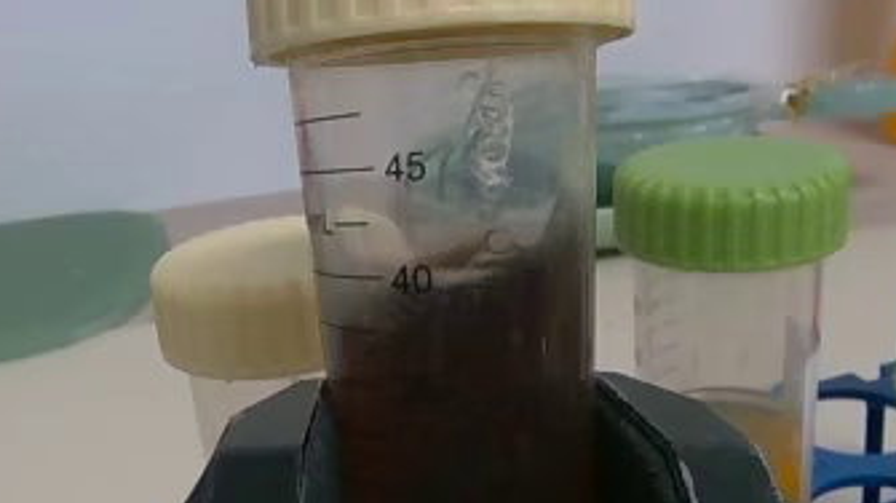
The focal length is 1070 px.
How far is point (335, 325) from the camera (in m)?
0.093
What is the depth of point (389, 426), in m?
0.090
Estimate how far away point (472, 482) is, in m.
0.088
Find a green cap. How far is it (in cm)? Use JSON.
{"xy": [704, 202], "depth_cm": 15.6}
